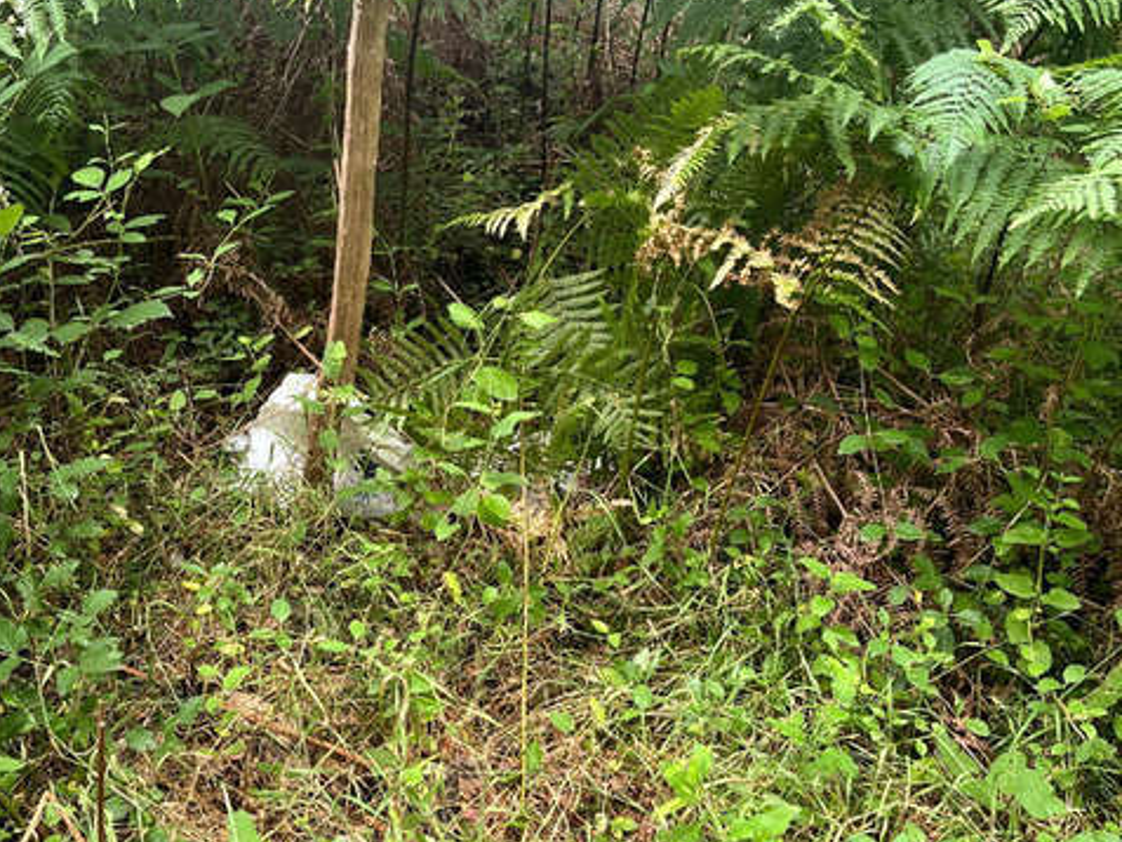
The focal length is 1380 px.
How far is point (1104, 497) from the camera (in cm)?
211.4
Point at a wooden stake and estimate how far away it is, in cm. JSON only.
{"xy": [370, 50], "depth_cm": 204.9}
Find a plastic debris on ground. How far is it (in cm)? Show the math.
Pixel: (290, 450)
Opposite edges: (243, 426), (396, 473)
Span in pixels = √((396 − 243)² + (473 − 426)²) = 160 px
Physical span ≈ 26.7 cm
Depth = focal length × physical span / span in pixels = 1380 × 26.7 / 160 = 230.3 cm
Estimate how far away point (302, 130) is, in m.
2.905
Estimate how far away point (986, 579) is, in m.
2.074
